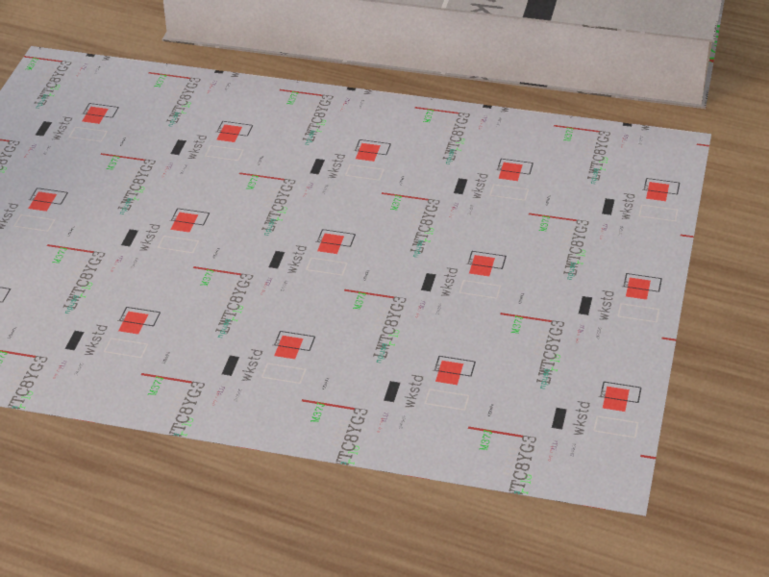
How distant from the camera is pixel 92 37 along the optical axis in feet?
2.57

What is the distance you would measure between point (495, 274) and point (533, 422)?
0.253ft

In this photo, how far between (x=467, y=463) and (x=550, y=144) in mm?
179

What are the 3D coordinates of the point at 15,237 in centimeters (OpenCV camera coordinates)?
(-14.2, -2.0, 68.0)

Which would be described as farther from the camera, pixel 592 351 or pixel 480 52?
pixel 480 52

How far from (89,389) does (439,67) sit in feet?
0.75

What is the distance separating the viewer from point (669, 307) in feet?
2.12

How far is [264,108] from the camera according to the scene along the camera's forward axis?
0.74 metres

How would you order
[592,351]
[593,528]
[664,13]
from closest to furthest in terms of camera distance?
[593,528], [592,351], [664,13]

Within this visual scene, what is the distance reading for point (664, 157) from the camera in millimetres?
712

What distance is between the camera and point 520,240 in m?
0.68

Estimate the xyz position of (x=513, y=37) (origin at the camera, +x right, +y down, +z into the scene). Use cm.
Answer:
(5.4, -10.5, 73.7)

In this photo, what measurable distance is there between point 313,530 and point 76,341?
0.12m

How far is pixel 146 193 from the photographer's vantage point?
699 mm

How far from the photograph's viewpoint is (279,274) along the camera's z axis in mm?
662

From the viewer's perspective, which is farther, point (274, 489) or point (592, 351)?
point (592, 351)

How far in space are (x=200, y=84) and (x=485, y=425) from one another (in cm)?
23.2

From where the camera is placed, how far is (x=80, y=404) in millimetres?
612

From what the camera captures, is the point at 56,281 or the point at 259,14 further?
the point at 259,14

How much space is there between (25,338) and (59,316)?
0.02 metres

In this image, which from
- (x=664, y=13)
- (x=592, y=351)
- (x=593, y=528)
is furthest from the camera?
(x=664, y=13)

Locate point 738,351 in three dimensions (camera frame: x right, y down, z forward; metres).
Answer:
(0.126, 0.022, 0.628)

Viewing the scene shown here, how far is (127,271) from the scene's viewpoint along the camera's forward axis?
66.4 centimetres
